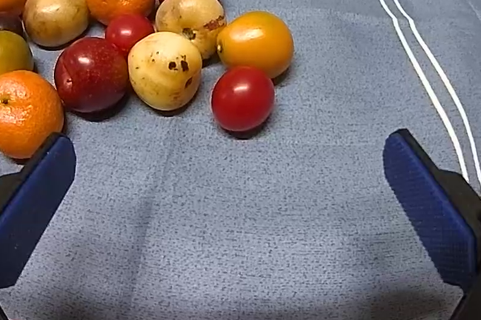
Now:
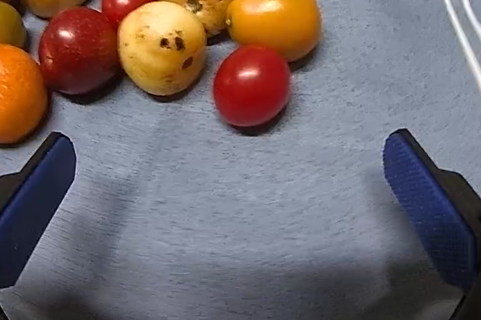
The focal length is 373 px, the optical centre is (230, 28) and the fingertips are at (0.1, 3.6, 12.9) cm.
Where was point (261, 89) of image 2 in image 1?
[252, 100]
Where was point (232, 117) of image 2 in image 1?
[229, 124]
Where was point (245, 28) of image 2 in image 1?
[234, 52]
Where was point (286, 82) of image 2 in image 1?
[271, 94]
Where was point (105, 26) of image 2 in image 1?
[116, 53]
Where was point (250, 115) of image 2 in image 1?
[243, 122]
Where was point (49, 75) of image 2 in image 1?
[67, 97]
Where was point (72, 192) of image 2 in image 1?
[97, 196]
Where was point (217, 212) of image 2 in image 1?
[225, 200]
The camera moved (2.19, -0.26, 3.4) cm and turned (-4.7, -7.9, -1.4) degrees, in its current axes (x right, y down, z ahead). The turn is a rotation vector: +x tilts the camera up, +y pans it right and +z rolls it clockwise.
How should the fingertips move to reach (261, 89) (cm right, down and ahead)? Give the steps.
Same point in image 1: (252, 100)
Lens distortion: small
With the camera's turn undone = (252, 100) rotated by (4.7, 7.9, 1.4) degrees = (302, 71)
Parallax in x = 302 - 261 = 41 px
Pixels from centre = 302 - 230 = 72 px
Depth = (focal length * move right - pixels from centre * move ahead) / parallax = (373 * 2.19 - 72 * 3.4) / 41 = (816.87 - 244.8) / 41 = 572.07 / 41 = 14.0 cm
Right of the camera = (x - centre x) * depth / focal length = (261 - 230) * 14.0 / 373 = 1.2 cm
Down from the camera = (y - centre y) * depth / focal length = (89 - 28) * 14.0 / 373 = 2.3 cm
Offset = (right, down, depth) - fingertips = (1.2, 2.3, 14.0) - (0.1, 3.6, 12.9) = (1.1, -1.3, 1.1) cm
Would closing now pinch that exact spot? maybe
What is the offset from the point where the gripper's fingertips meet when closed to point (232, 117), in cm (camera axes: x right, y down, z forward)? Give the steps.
Same point in image 1: (229, 124)
Lens distortion: small
With the camera's turn undone = (229, 124) rotated by (4.7, 7.9, 1.4) degrees = (278, 93)
Parallax in x = 278 - 232 = 46 px
Pixels from centre = 278 - 230 = 48 px
Depth = (focal length * move right - pixels from centre * move ahead) / parallax = (373 * 2.19 - 48 * 3.4) / 46 = (816.87 - 163.2) / 46 = 653.67 / 46 = 14.2 cm
Right of the camera = (x - centre x) * depth / focal length = (232 - 230) * 14.2 / 373 = 0.1 cm
Down from the camera = (y - centre y) * depth / focal length = (117 - 28) * 14.2 / 373 = 3.4 cm
Offset = (right, down, depth) - fingertips = (0.1, 3.4, 14.2) - (0.1, 3.6, 12.9) = (0.0, -0.2, 1.3) cm
Would closing now pinch that exact spot? maybe
